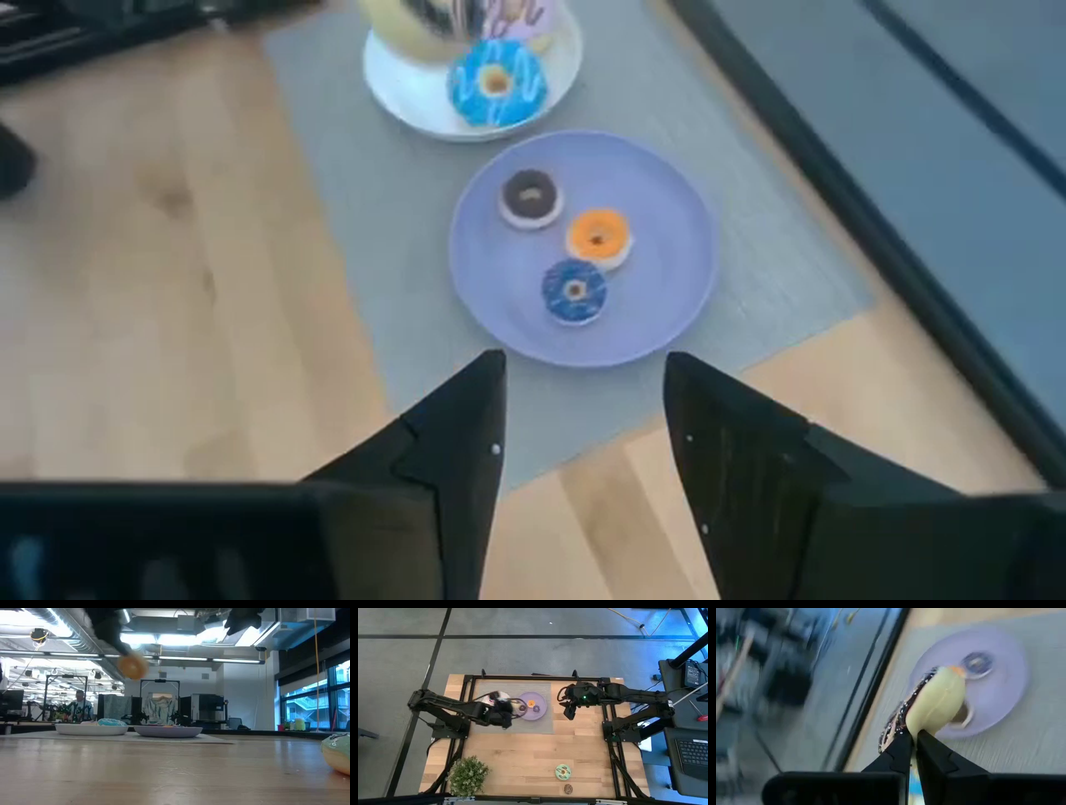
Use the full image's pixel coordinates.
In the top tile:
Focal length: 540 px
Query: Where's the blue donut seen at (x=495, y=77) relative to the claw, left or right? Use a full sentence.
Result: Horizontally, the blue donut seen at (x=495, y=77) is offset from the gripper to the left.
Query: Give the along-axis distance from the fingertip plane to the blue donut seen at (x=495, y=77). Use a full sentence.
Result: The gripper's remaining advance to be level with the blue donut seen at (x=495, y=77) is 39.2 cm.
